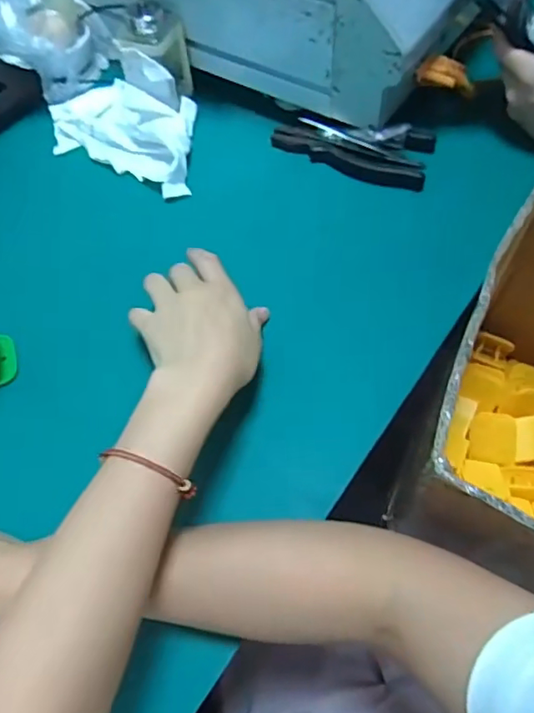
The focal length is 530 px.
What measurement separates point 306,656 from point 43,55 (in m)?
0.626

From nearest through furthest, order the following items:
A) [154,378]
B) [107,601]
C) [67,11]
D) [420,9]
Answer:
[107,601]
[154,378]
[420,9]
[67,11]

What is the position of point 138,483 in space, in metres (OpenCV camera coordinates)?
(-0.064, 0.063, 0.262)

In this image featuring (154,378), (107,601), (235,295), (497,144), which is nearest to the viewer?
(107,601)

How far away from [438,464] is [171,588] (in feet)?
0.518

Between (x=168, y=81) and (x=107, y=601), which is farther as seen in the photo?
(x=168, y=81)

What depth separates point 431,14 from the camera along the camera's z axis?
0.434 m

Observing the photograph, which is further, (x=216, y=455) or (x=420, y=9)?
(x=420, y=9)

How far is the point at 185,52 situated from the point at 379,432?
1.437ft

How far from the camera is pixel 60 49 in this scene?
54.7cm

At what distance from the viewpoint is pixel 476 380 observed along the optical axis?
0.618 meters

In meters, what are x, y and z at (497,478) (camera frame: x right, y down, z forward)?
(0.244, 0.129, 0.557)

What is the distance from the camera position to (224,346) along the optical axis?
33.3cm

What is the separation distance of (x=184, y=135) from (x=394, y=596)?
18.00 inches

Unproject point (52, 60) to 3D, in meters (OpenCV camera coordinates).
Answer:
(-0.220, -0.304, 0.542)

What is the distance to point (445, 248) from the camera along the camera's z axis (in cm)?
44.0

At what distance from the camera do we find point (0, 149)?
546mm

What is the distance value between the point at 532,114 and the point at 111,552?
19.34 inches

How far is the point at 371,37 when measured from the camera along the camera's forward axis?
1.375 ft

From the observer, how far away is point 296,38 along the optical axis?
46.6 cm

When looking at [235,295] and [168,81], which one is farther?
[168,81]

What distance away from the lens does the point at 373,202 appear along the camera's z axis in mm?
486

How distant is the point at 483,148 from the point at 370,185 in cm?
11.9
